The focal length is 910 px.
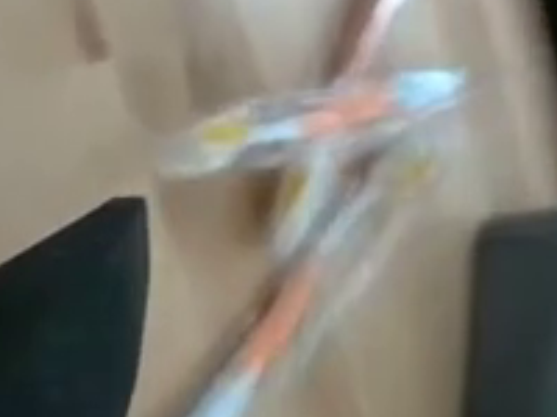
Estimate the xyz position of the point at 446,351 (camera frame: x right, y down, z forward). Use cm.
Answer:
(6.7, 5.6, 37.2)

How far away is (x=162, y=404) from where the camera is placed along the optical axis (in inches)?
10.31

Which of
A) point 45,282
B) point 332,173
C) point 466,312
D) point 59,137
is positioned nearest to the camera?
point 45,282

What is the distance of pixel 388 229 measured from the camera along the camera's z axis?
0.34 m

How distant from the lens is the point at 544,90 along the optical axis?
45.2 centimetres

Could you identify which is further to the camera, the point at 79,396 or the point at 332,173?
the point at 332,173

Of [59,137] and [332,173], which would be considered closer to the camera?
[59,137]

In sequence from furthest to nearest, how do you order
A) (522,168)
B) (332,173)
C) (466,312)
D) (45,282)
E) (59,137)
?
(522,168)
(466,312)
(332,173)
(59,137)
(45,282)

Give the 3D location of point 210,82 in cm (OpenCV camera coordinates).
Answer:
(-2.1, -4.0, 28.0)

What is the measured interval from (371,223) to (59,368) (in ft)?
0.86

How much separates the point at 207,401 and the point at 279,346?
1.37 inches

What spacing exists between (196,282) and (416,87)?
12.1 cm

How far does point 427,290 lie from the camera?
0.36 m

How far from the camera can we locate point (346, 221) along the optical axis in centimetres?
32.5

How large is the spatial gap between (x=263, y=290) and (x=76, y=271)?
0.689ft

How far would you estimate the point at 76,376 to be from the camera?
8.3 centimetres

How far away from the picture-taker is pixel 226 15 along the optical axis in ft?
0.94

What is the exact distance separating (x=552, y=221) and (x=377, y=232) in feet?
0.30

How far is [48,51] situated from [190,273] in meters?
0.08

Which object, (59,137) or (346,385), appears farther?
(346,385)

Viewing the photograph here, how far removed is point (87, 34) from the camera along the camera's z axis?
24.7cm

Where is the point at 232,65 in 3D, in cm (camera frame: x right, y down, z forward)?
(-1.5, -4.6, 28.7)

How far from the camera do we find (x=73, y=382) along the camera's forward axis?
8.3 centimetres
